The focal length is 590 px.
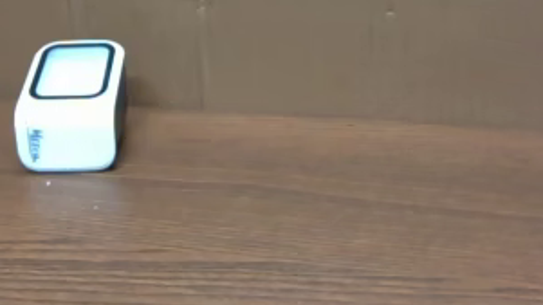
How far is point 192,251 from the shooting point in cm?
42.2

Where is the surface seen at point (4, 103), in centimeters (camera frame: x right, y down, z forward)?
(-31.6, -5.7, 67.1)

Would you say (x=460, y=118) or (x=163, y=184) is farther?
(x=460, y=118)

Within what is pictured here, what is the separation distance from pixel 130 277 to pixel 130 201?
0.321ft

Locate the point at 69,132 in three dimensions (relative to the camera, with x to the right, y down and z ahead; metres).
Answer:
(-0.178, -0.017, 0.503)

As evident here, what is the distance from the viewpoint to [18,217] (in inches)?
17.98

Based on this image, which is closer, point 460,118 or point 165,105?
point 460,118

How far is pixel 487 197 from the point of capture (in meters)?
0.492

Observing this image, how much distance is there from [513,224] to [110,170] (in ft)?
1.112

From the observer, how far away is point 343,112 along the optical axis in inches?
24.82

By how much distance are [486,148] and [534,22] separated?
0.126m

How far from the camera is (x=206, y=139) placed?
0.587m

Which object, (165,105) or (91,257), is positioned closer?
(91,257)

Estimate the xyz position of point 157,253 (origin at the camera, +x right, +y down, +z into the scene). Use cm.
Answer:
(-8.2, 7.2, 41.9)

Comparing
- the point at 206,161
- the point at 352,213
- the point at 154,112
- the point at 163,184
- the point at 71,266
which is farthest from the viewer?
the point at 154,112

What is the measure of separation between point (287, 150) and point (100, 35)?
253mm

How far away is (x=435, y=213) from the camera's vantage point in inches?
18.46

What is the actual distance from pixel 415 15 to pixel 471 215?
21.1cm

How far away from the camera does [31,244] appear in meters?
0.425

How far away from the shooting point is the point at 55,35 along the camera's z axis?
645 millimetres

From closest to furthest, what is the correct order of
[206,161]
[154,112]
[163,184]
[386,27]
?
[163,184]
[206,161]
[386,27]
[154,112]

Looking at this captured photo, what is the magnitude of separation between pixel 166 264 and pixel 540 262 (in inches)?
10.17

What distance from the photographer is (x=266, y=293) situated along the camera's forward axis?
384 mm
